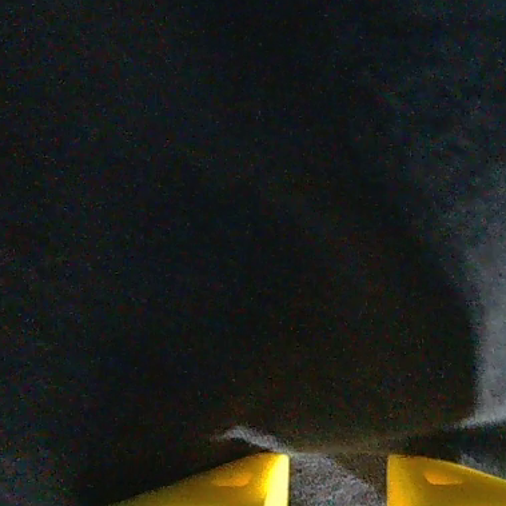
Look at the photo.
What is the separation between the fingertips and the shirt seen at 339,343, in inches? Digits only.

1.2

